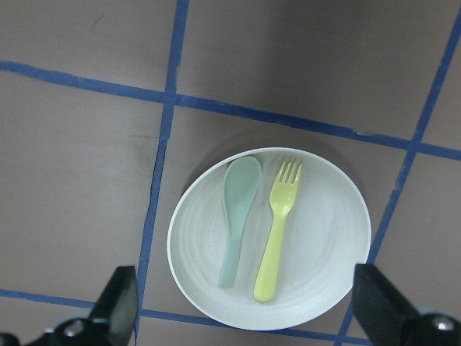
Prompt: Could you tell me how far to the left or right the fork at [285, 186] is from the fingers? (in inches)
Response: Right by 1.9 in

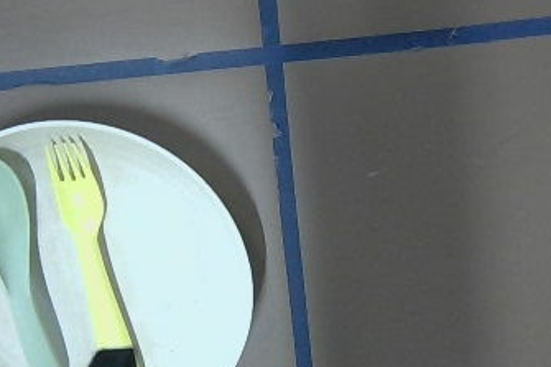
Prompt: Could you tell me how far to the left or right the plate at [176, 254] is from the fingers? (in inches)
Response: Left by 3.9 in

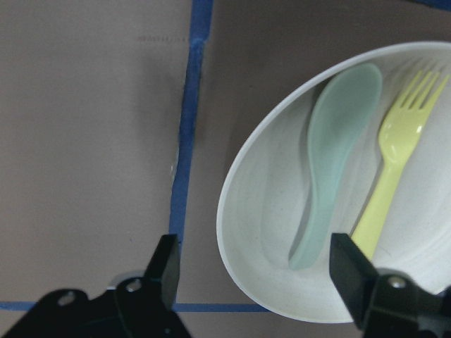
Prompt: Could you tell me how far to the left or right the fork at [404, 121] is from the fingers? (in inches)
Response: Right by 3.5 in

